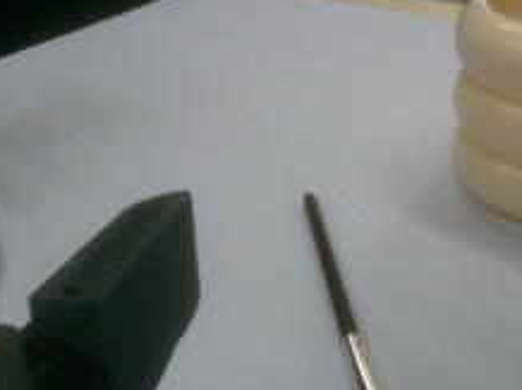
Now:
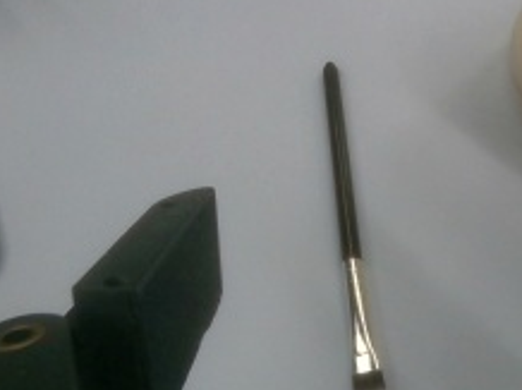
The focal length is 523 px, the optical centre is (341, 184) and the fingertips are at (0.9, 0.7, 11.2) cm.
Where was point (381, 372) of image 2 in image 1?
out of view
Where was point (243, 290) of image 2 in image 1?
[243, 367]
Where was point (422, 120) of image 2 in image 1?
[394, 225]
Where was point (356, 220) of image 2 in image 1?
[348, 306]
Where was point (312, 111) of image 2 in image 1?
[298, 230]
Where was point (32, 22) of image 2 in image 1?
[42, 196]
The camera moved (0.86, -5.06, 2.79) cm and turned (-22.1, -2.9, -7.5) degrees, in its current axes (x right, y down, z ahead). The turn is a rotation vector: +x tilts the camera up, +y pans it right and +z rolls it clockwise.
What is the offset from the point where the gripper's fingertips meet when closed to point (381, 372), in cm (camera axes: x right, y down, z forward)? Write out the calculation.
In image 1: out of view, so can't triangulate
Estimated depth ≈ 17.9 cm
Right of the camera = (x - centre x) × depth / focal length = (381 - 341) × 17.9 / 523 = 1.4 cm
Down from the camera = (y - centre y) × depth / focal length = (372 - 184) × 17.9 / 523 = 6.4 cm
From the fingertips = (right, down, depth) - fingertips = (1.4, 6.4, 17.9) - (0.9, 0.7, 11.2) = (0.5, 5.7, 6.7) cm
Is that point where the fingertips would close? no
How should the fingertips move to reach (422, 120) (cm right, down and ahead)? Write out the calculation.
In image 1: (394, 225)
Lens distortion: small
Corrected for the turn = (394, 225) rotated by (22.1, 2.9, 7.5) degrees = (432, 27)
Disparity in y = 27 - 120 = -93 px
Pixels from centre = 27 - 184 = -157 px
Depth = (focal length × move down - pixels from centre × move ahead) / disparity = (523 × (-5.06) - (-157) × 2.79) / (-93) = (-2646.38 - (-438.03)) / (-93) = -2208.35 / (-93) = 23.7 cm
Right of the camera = (x - centre x) × depth / focal length = (422 - 341) × 23.7 / 523 = 3.7 cm
Down from the camera = (y - centre y) × depth / focal length = (120 - 184) × 23.7 / 523 = -2.9 cm
From the fingertips = (right, down, depth) - fingertips = (3.7, -2.9, 23.7) - (0.9, 0.7, 11.2) = (2.8, -3.6, 12.5) cm
Is that point where the fingertips would close? no
